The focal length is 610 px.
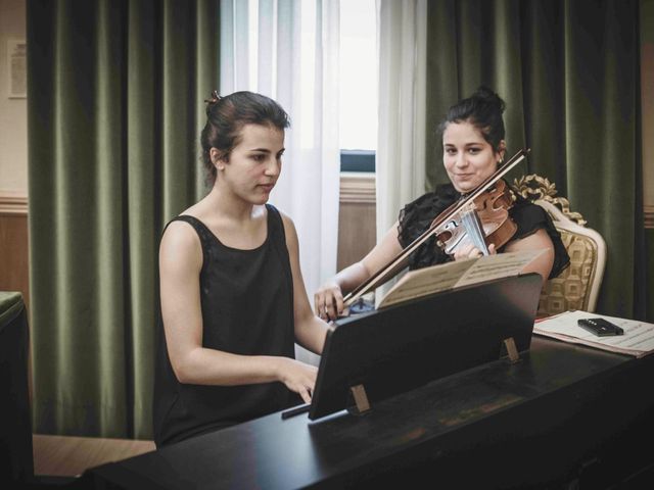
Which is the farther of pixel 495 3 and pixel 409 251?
pixel 495 3

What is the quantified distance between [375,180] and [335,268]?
1.30 feet

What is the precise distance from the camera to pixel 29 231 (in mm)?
2375

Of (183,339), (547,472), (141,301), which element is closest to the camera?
(547,472)

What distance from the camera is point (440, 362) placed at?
1.06 metres

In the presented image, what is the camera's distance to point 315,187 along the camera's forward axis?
7.79ft

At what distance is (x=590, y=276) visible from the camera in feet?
6.89

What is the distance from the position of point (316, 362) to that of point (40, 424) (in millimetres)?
1131

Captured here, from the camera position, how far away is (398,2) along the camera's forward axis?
234cm

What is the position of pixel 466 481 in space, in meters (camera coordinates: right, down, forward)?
(0.21, 0.36, 0.94)

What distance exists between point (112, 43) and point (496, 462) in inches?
79.2

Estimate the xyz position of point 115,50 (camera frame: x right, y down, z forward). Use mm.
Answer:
(-788, -727, 2297)

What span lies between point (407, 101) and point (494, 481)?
1.65 metres

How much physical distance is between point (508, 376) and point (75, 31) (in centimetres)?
202

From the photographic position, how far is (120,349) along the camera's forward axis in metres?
2.42

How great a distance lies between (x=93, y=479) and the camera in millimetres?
774

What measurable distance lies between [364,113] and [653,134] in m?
1.16

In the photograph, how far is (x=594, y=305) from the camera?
2.13 m

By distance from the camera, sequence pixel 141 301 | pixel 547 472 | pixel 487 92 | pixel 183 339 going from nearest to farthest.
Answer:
pixel 547 472 → pixel 183 339 → pixel 487 92 → pixel 141 301

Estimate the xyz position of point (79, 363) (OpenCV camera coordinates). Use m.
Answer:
(-0.98, 0.47, 2.44)

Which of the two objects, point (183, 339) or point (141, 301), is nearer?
point (183, 339)

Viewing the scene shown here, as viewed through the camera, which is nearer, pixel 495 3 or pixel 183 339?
pixel 183 339

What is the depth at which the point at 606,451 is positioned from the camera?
1295 mm
